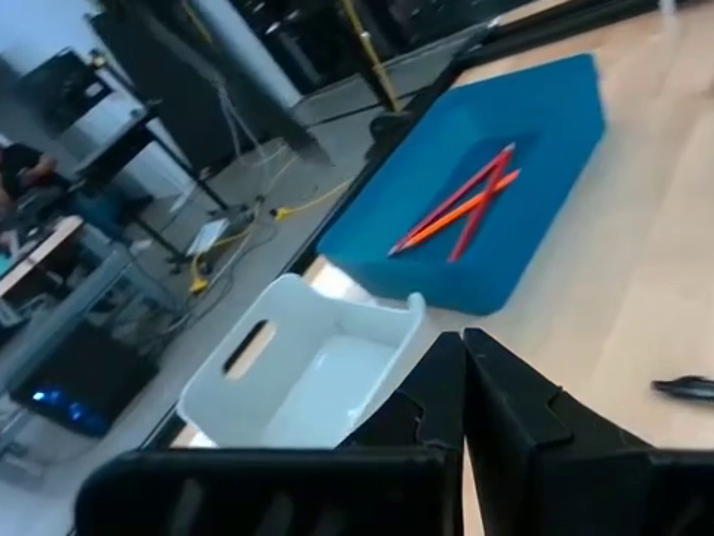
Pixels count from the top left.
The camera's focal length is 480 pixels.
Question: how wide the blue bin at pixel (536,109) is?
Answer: Around 27.7 centimeters, I'd say.

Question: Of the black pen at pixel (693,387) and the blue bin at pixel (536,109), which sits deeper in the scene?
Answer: The more distant is the blue bin.

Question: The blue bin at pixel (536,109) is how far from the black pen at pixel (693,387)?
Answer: Close to 33.8 centimeters.

